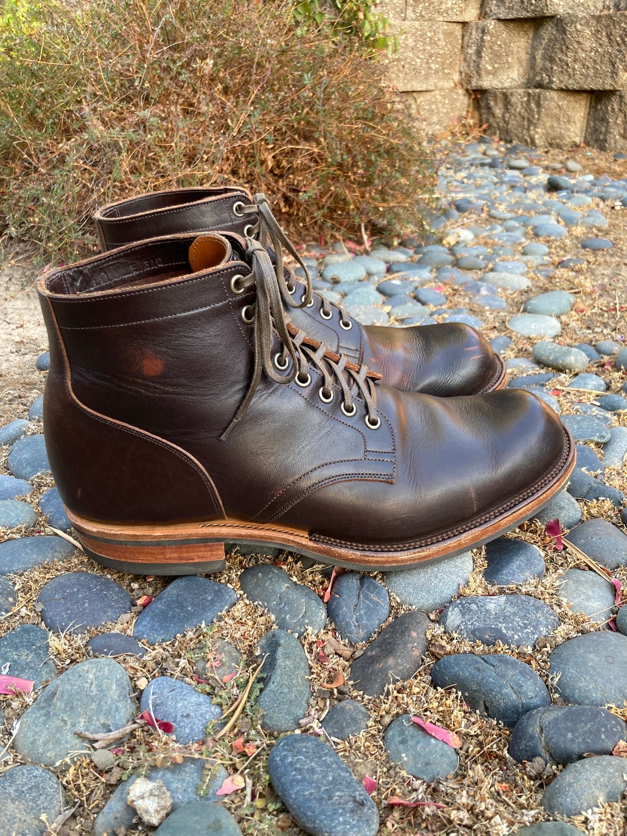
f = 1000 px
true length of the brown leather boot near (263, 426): 11.7 in.
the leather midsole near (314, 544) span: 11.3 in.
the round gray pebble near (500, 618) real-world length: 2.7 in.
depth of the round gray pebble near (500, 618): 22.9 in.
